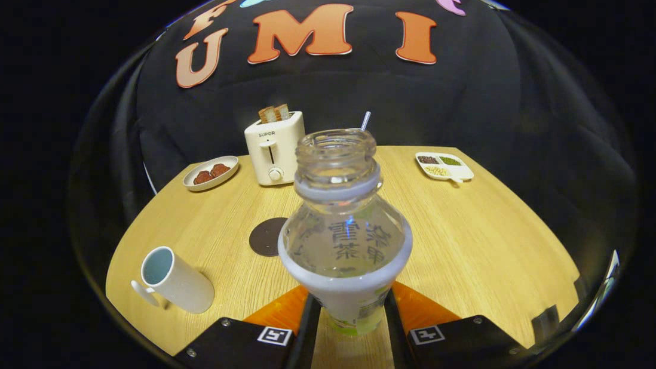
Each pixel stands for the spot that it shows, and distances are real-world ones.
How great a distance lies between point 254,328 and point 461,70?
845mm

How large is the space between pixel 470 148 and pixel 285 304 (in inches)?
32.24

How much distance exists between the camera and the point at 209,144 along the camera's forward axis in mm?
709

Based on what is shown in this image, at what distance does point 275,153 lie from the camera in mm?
404

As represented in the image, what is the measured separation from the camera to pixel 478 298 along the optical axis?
150 mm

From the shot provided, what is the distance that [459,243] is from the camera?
241mm

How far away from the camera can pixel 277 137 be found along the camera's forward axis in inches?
15.27

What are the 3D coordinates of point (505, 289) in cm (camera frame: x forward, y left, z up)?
(14.3, -23.9, -16.2)

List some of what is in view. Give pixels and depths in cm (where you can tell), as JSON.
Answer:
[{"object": "divided white dish", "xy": [444, 166], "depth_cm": 44.3}, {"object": "wooden table", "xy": [479, 242], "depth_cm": 23.4}, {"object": "thin straw-like rod", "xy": [365, 120], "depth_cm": 51.6}, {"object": "white cup", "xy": [175, 281]}, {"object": "white toaster", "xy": [275, 148], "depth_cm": 40.0}, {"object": "clear plastic bottle", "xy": [344, 230]}]

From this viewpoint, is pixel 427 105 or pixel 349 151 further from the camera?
pixel 427 105

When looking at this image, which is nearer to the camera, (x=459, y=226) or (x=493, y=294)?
(x=493, y=294)

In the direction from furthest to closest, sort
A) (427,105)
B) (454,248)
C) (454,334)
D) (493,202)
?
(427,105)
(493,202)
(454,248)
(454,334)

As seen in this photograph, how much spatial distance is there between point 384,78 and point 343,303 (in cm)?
66.3

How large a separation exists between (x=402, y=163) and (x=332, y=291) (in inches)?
20.19

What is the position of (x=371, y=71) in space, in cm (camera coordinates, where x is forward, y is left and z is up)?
(51.8, -12.3, 41.8)

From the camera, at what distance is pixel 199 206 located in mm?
409

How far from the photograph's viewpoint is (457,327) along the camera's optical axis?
1.96 inches

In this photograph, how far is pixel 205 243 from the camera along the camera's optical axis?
0.960 feet
